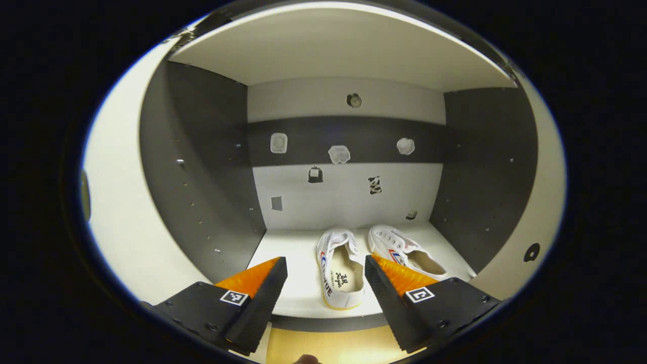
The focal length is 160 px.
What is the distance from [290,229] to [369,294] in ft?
0.943

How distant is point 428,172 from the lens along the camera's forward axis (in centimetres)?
35.1

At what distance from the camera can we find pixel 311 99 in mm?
305

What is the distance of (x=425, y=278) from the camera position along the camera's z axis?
81mm

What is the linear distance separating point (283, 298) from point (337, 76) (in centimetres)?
51.6

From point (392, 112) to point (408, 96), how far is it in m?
0.070

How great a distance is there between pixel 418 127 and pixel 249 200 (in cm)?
44.2

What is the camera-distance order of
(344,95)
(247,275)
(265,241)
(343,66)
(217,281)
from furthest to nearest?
(265,241), (344,95), (343,66), (217,281), (247,275)

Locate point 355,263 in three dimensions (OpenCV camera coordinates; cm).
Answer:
(5.4, 15.0, 23.9)

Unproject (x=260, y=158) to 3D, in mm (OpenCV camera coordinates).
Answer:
(-149, -70, 354)

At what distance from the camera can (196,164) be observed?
0.548 ft

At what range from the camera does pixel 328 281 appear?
20.7 centimetres

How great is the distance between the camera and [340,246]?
0.275 meters

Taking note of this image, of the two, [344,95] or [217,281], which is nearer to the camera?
[217,281]

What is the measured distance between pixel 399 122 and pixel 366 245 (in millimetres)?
338

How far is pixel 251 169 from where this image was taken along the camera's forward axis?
1.166ft

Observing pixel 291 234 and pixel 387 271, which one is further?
pixel 291 234

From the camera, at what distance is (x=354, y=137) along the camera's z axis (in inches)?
13.14

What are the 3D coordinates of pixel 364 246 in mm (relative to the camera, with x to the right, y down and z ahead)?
(98, 169, 355)

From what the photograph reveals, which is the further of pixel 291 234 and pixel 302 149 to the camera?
pixel 291 234

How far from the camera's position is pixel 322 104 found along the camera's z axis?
309 millimetres

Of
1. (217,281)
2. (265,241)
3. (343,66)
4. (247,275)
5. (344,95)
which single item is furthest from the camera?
(265,241)

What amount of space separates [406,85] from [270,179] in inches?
16.58
